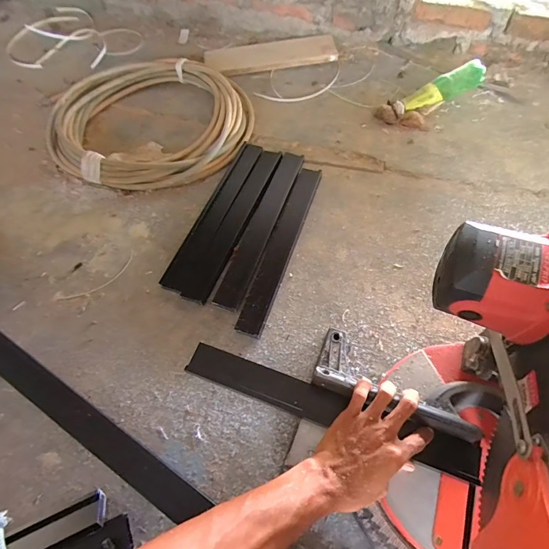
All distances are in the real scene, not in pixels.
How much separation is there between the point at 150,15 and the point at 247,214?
76.2 cm

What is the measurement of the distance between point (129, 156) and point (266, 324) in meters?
0.501

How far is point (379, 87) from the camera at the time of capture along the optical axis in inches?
35.33

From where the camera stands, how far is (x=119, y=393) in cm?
58.5

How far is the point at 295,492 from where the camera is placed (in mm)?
358

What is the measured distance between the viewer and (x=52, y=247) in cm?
74.6

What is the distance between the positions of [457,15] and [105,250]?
0.997 m

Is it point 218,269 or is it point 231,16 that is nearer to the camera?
point 218,269

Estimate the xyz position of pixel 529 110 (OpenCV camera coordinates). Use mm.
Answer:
(590, -379, 831)

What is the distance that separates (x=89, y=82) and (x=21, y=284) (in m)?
0.492

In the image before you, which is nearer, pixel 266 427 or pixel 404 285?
pixel 266 427

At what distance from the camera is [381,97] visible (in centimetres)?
87.8

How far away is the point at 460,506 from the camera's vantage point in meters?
0.421

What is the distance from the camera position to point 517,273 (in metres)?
0.343

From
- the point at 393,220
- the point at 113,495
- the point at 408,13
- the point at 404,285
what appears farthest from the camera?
the point at 408,13

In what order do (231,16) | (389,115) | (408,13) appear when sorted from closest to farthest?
(389,115)
(408,13)
(231,16)

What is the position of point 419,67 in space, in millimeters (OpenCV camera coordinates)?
(371, -527, 921)

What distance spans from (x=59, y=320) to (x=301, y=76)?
2.596 feet

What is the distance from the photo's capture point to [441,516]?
41.8 cm

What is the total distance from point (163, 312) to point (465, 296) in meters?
0.485

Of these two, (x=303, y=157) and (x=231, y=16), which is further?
(x=231, y=16)

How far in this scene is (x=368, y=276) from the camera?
2.163 feet

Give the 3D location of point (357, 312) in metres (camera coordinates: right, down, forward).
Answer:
(0.144, 0.066, 0.626)
